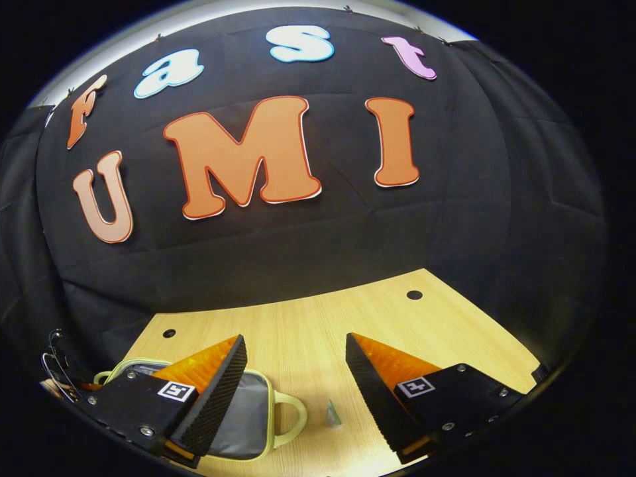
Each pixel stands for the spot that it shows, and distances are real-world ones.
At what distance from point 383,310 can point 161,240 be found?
0.69 m

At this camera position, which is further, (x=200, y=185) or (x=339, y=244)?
(x=339, y=244)

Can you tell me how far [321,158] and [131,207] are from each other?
543mm

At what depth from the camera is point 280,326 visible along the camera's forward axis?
1.860 feet

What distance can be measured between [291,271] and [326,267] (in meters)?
0.11

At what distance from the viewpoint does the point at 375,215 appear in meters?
0.60

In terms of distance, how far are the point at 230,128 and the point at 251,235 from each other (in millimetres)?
318

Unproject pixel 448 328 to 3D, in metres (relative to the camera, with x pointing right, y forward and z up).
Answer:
(0.365, 0.448, -0.266)

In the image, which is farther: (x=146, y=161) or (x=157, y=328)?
(x=157, y=328)

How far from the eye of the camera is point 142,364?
31.4cm

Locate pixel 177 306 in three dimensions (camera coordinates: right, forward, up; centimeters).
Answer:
(-49.3, 59.5, -27.5)

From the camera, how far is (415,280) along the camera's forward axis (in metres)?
0.70

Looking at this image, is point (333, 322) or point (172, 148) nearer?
point (172, 148)

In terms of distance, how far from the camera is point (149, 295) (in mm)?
544

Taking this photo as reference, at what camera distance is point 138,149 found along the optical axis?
1.159ft

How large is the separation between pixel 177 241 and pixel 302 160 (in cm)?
41.8

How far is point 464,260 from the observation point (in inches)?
30.80

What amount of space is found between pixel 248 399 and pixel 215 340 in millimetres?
274

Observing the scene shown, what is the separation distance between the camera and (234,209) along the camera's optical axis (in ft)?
1.63

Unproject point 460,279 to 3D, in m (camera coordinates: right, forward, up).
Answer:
(0.651, 0.780, -0.199)

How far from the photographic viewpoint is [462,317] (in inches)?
18.52
